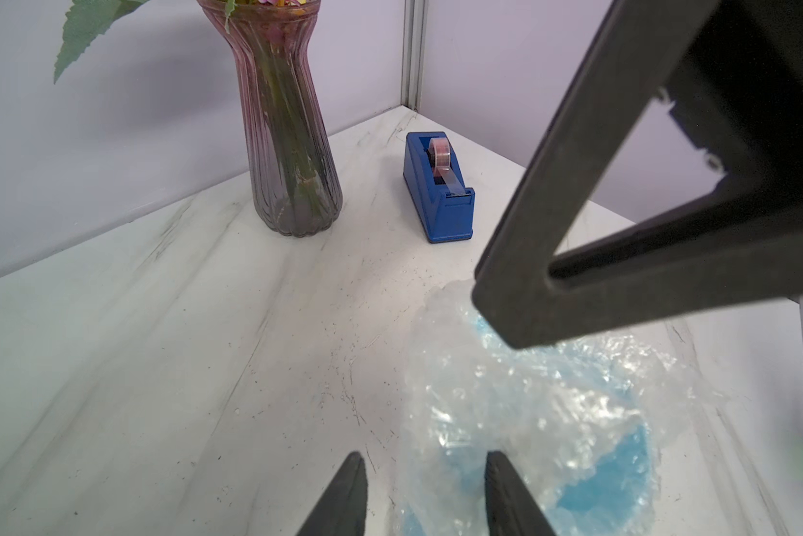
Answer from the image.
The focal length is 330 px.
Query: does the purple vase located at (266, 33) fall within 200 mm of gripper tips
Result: no
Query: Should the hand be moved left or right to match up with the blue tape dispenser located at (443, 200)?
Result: right
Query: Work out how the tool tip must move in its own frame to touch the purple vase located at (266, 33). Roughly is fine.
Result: left by 131 mm, up by 139 mm, forward by 251 mm
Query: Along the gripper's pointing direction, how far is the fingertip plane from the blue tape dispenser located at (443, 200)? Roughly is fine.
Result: 323 mm
